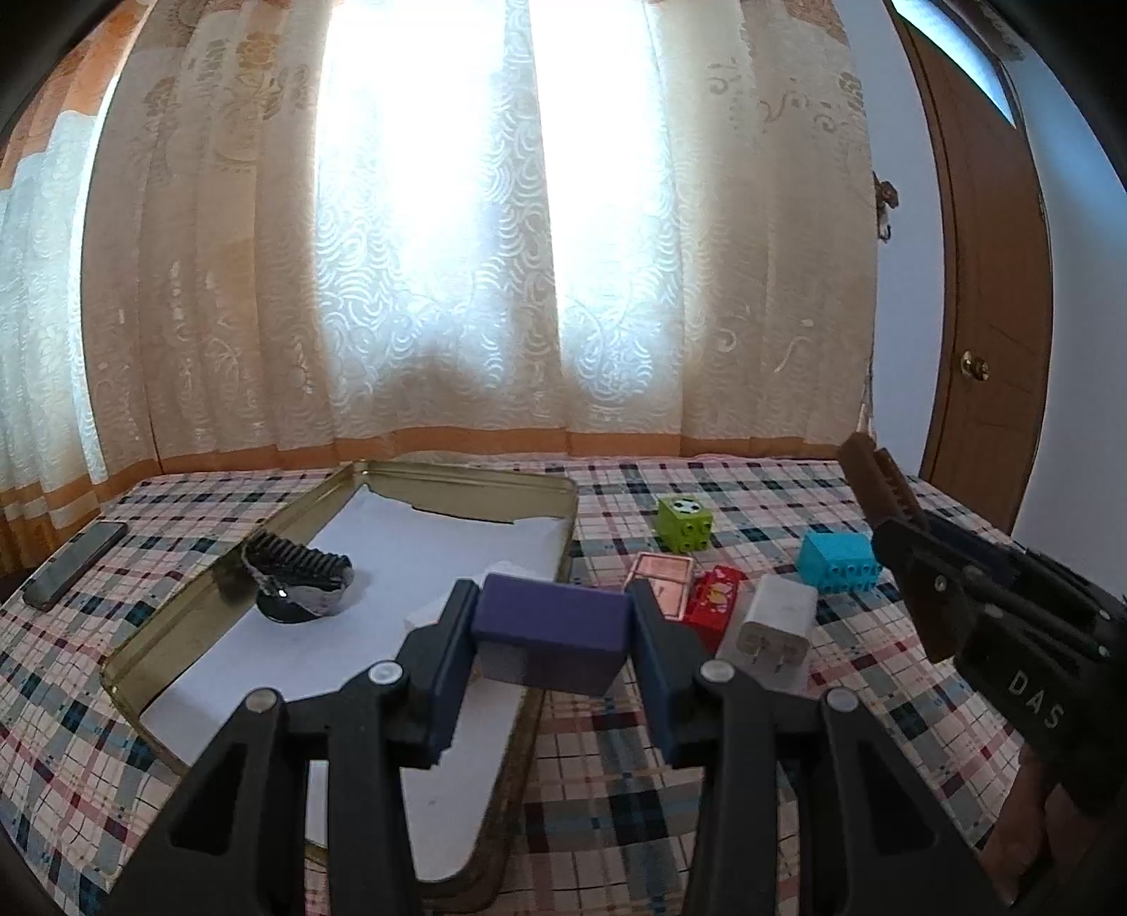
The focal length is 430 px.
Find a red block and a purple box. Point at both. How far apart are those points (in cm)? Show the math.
Red block: at (713, 592), depth ≈ 22.9 cm
Purple box: at (542, 634), depth ≈ 9.7 cm
Offset in the image plane ≈ 9.9 cm
Depth offset = 22.9 - 9.7 = 13.2 cm
Straight-line distance = sqrt(offset in the image plane^2 + depth offset^2) = sqrt(9.9^2 + 13.2^2) = 16.5 cm
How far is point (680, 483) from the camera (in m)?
0.455
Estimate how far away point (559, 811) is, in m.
0.138
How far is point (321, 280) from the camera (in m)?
0.373
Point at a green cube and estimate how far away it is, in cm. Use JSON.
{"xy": [682, 520], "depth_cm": 31.6}
